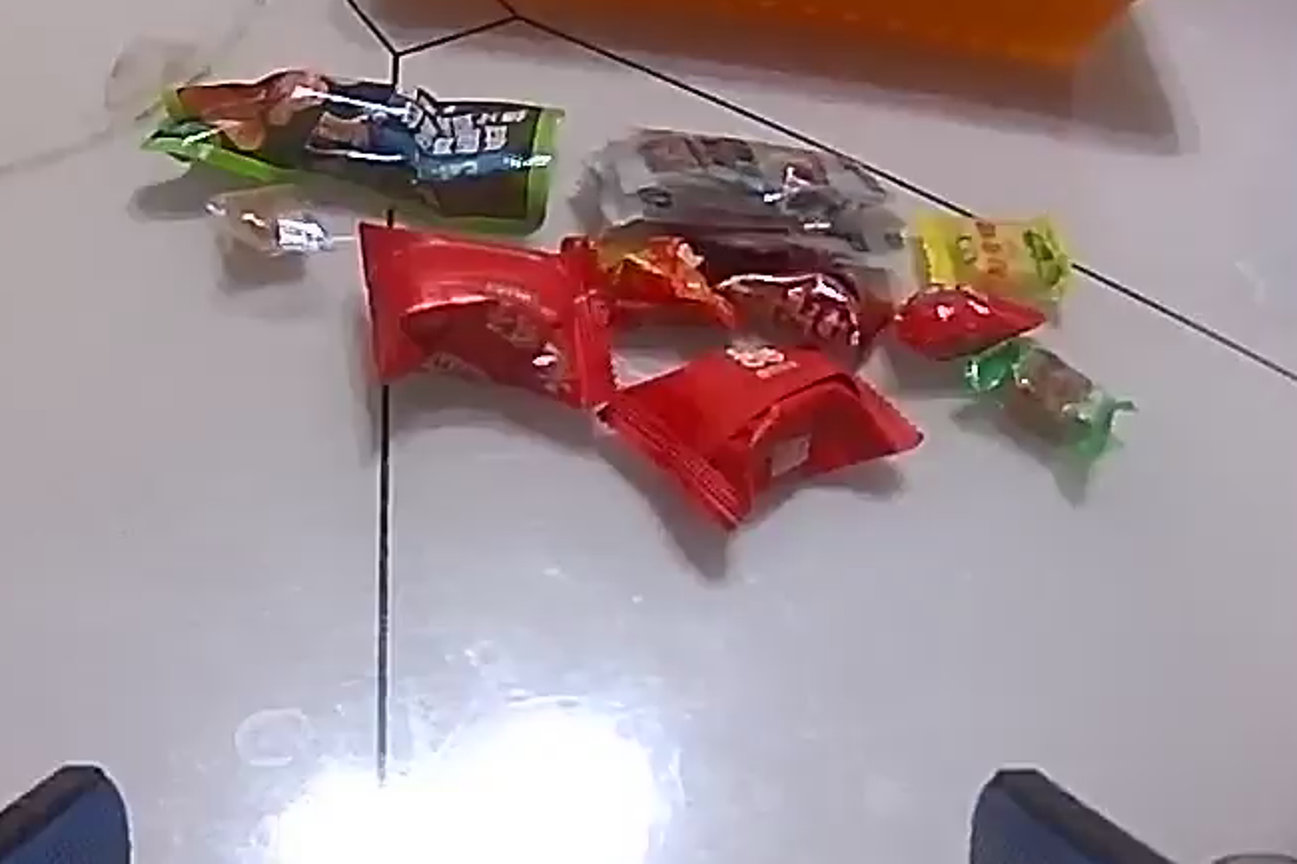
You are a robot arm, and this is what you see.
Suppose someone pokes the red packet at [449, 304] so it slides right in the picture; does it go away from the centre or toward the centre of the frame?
Toward the centre
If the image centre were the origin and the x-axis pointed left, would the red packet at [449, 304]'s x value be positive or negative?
Positive
